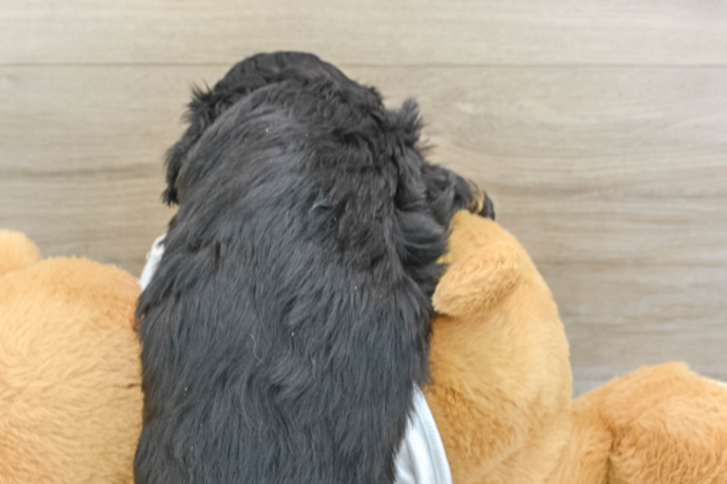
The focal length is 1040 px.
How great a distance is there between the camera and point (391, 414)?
61cm

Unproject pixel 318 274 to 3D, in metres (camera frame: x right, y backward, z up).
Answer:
(-0.03, -0.60, -0.02)

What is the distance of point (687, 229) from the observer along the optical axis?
96cm

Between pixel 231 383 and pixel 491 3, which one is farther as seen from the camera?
pixel 491 3

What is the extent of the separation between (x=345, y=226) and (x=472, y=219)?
0.14 metres

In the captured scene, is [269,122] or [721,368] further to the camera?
[721,368]

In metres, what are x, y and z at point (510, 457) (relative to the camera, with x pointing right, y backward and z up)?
(0.10, -0.73, -0.15)

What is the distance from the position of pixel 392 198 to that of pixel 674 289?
0.44 m

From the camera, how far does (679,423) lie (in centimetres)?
76

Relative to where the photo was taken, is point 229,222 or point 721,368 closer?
point 229,222

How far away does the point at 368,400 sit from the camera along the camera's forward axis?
1.97 ft

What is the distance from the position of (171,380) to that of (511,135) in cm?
43

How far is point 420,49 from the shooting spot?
892 mm

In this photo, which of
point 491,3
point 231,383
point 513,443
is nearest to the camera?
point 231,383

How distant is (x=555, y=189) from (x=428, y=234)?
320 mm

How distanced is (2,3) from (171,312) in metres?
0.40

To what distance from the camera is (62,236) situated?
94 centimetres

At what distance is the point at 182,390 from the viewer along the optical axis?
0.60 meters

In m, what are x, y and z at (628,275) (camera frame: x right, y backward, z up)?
(0.24, -0.98, -0.03)

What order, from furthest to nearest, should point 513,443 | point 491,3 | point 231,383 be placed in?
point 491,3 → point 513,443 → point 231,383

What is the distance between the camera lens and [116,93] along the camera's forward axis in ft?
2.94

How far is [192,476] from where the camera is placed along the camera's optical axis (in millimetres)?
590

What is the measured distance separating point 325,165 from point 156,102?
321mm
